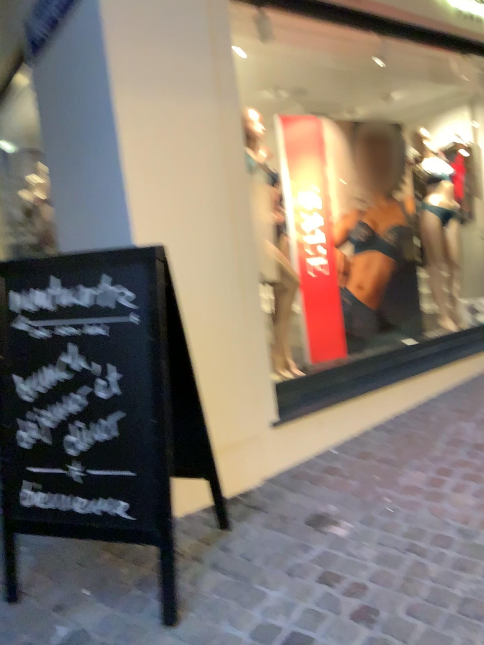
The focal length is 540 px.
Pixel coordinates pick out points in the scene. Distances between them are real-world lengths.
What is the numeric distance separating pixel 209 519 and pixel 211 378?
0.62 meters

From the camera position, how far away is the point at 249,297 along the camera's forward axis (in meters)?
2.66

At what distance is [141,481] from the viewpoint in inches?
70.3

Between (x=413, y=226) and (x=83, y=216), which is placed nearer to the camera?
(x=83, y=216)

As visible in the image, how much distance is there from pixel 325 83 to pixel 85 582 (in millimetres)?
4065

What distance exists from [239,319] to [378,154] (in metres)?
2.48

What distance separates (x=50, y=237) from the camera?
138 inches

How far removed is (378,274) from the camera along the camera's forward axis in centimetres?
437

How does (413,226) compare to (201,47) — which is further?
(413,226)

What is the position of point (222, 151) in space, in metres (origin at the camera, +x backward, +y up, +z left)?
(-2.56, 0.78, 0.09)

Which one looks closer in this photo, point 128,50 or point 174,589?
point 174,589

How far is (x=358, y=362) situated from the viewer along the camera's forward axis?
340cm

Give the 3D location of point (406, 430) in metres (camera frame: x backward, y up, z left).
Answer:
(-3.09, -0.66, -0.94)

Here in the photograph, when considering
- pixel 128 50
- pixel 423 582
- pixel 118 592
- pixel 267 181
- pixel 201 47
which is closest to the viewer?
pixel 423 582

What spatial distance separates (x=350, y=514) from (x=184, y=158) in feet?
5.63

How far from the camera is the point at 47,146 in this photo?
306 cm

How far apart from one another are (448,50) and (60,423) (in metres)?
3.63

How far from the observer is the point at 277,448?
2.80 meters

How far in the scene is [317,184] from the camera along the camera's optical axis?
4.01 m

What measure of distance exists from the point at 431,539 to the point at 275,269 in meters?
1.87

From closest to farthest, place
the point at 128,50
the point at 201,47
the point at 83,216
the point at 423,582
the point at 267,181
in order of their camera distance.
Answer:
the point at 423,582 < the point at 128,50 < the point at 201,47 < the point at 83,216 < the point at 267,181

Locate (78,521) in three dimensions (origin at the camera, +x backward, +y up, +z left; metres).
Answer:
(-1.86, -0.71, 0.56)

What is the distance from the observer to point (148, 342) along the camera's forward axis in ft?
5.83
